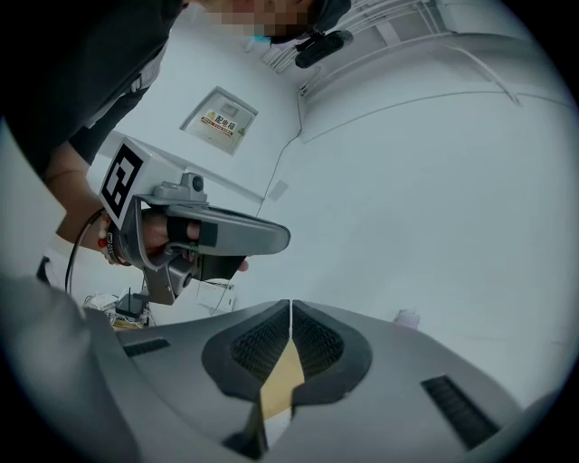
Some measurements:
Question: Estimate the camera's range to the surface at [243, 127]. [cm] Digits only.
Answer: 101.0

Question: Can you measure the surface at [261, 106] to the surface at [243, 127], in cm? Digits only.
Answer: 36.7

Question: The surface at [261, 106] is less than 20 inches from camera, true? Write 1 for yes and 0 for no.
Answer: 0

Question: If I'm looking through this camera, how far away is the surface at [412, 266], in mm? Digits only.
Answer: 393

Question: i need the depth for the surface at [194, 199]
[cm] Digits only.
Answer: 12.9

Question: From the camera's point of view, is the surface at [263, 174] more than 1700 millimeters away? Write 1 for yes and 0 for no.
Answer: 0

